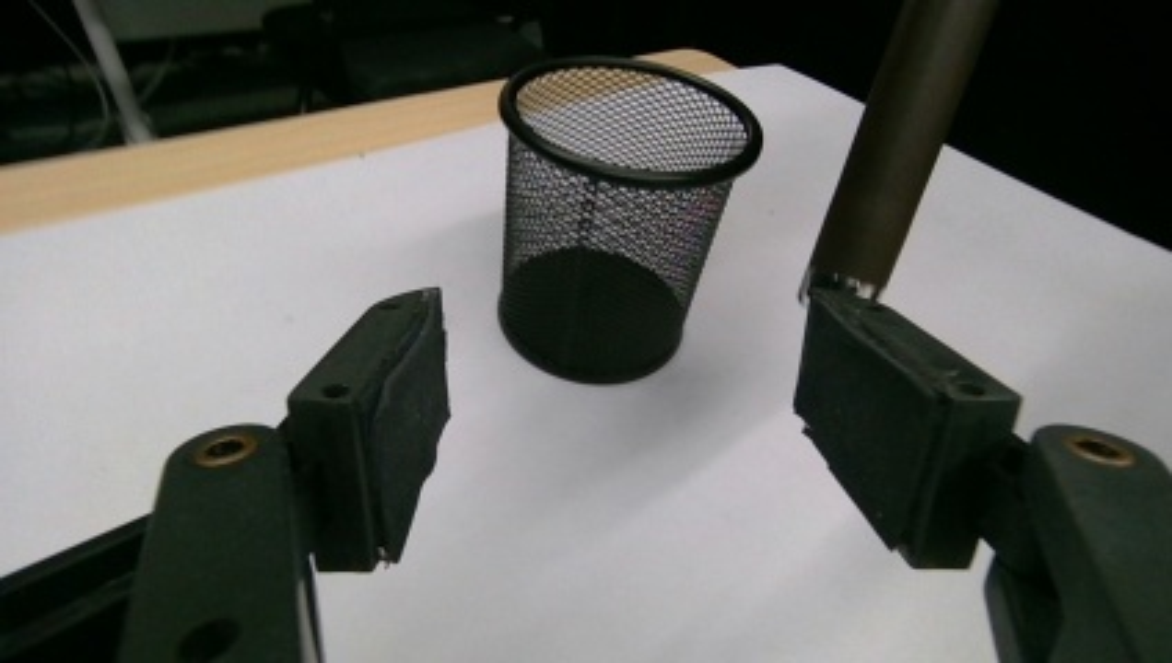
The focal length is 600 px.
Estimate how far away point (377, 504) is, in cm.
7.2
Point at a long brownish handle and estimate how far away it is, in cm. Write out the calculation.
Position in the image: (896, 136)
Endpoints: (861, 121), (939, 150)
Apparent size = √((939 − 861)² + (150 − 121)²) = 83 px
Real size ≈ 1.7 cm
Depth = focal length × real size ÷ apparent size = 600 × 1.7 ÷ 83 = 12.3 cm
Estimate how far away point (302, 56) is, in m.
0.933
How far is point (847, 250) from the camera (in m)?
0.134
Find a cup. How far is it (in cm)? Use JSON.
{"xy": [623, 208], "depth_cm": 18.6}
